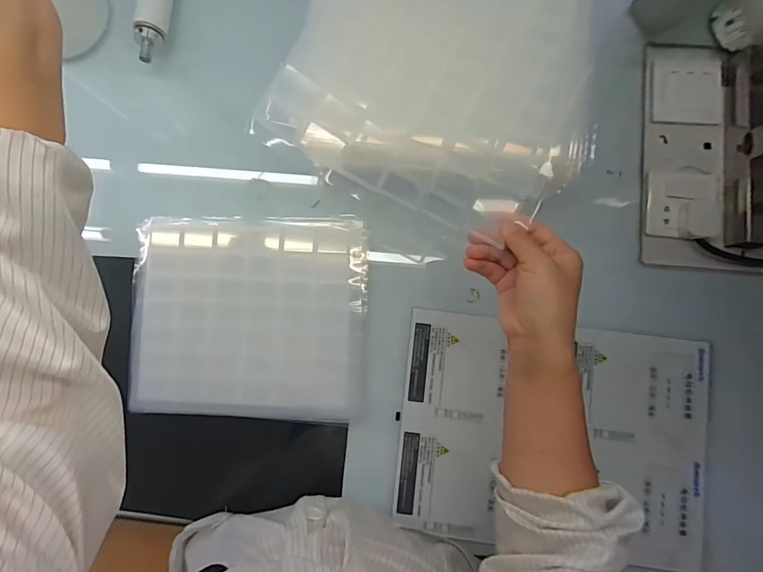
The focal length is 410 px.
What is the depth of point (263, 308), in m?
0.495
